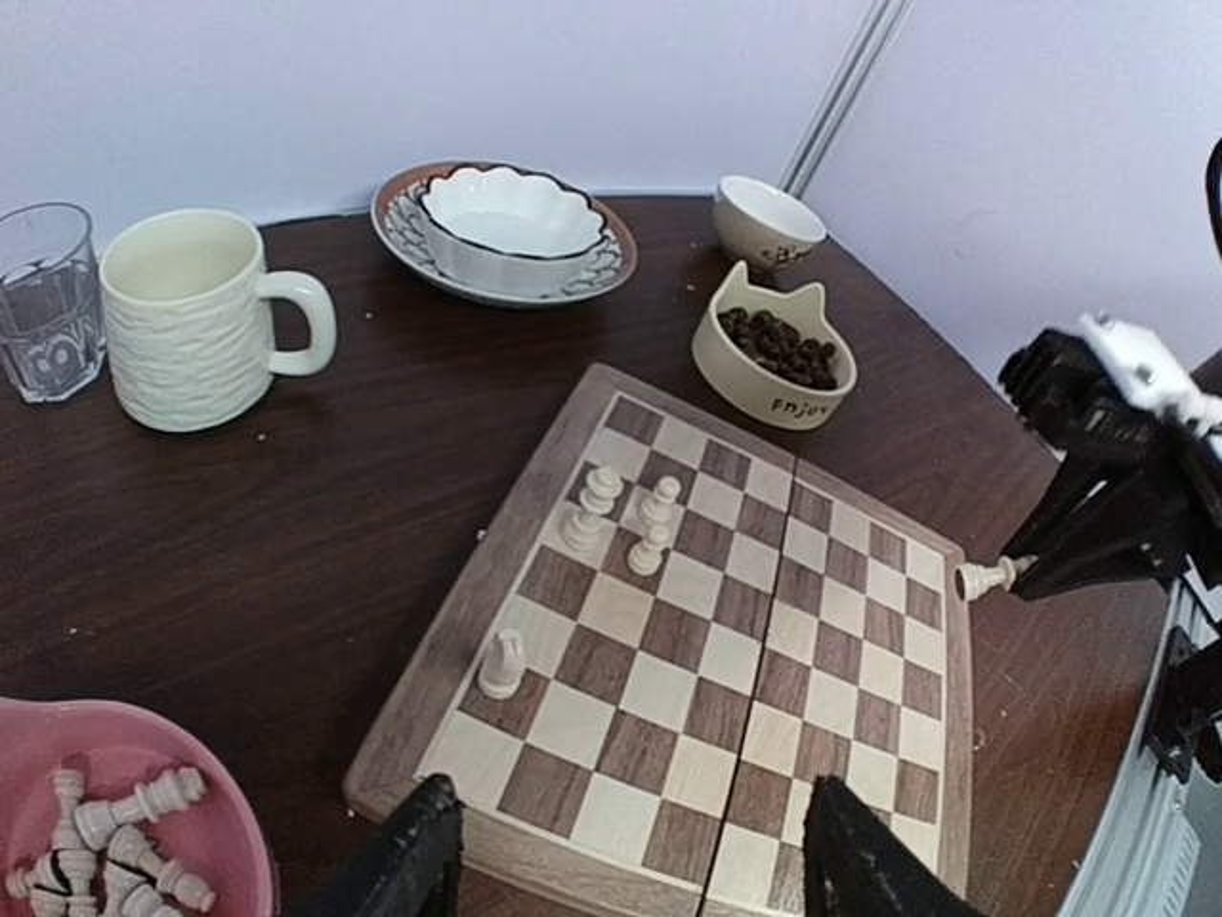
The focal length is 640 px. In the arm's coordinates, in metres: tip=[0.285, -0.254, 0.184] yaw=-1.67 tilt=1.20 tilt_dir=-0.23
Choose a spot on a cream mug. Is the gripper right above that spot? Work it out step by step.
Cream mug: at (155, 272)
Where the gripper would land: (493, 896)
Gap right in the image ≈ -0.245 m
Gap up in the image ≈ 0.244 m
Image right, in the arm's axes = (cos(yaw), sin(yaw)) = (cos(-1.67), sin(-1.67)) = (-0.099, -0.995)
Image up, in the arm's axes = (-sin(yaw), cos(yaw)) = (0.995, -0.099)
Move = gap right · image right + gap up · image up = -0.245 · (-0.099, -0.995) + 0.244 · (0.995, -0.099) = (0.267, 0.220) m
New position = tip + move = (0.285, -0.254) + (0.267, 0.220) = (0.552, -0.034) m
Length of the move = √(0.267² + 0.220²) = 0.346 m
Lined up (within 0.02 m)? 0.346 ≥ 0.02, so no
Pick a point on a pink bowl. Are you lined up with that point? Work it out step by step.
Pink bowl: at (121, 744)
Where the gripper would land: (493, 896)
Gap right in the image ≈ -0.156 m
Gap up in the image ≈ 0.021 m
Image right, in the arm's axes = (cos(yaw), sin(yaw)) = (cos(-1.67), sin(-1.67)) = (-0.099, -0.995)
Image up, in the arm's axes = (-sin(yaw), cos(yaw)) = (0.995, -0.099)
Move = gap right · image right + gap up · image up = -0.156 · (-0.099, -0.995) + 0.021 · (0.995, -0.099) = (0.036, 0.153) m
New position = tip + move = (0.285, -0.254) + (0.036, 0.153) = (0.321, -0.101) m
Length of the move = √(0.036² + 0.153²) = 0.157 m
Lined up (within 0.02 m)? 0.157 ≥ 0.02, so no
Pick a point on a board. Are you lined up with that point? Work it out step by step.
Board: at (791, 648)
Where the gripper would land: (493, 896)
Gap right in the image ≈ 0.130 m
Gap up in the image ≈ 0.125 m
Image right, in the arm's axes = (cos(yaw), sin(yaw)) = (cos(-1.67), sin(-1.67)) = (-0.099, -0.995)
Image up, in the arm's axes = (-sin(yaw), cos(yaw)) = (0.995, -0.099)
Move = gap right · image right + gap up · image up = 0.130 · (-0.099, -0.995) + 0.125 · (0.995, -0.099) = (0.112, -0.142) m
New position = tip + move = (0.285, -0.254) + (0.112, -0.142) = (0.397, -0.396) m
Length of the move = √(0.112² + (-0.142)²) = 0.181 m
Lined up (within 0.02 m)? 0.181 ≥ 0.02, so no
